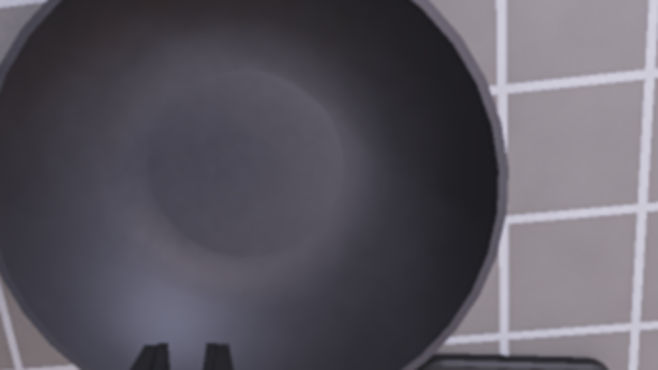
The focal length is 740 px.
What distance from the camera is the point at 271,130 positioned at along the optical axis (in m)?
0.27

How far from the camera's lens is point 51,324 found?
0.25 m

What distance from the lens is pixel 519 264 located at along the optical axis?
29.3 centimetres

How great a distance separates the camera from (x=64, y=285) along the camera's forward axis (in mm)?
257

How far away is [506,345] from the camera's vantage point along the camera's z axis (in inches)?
11.99

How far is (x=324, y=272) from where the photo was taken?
282 millimetres

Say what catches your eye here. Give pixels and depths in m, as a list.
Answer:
- bowl (242, 169): 0.270 m

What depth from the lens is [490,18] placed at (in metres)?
0.26
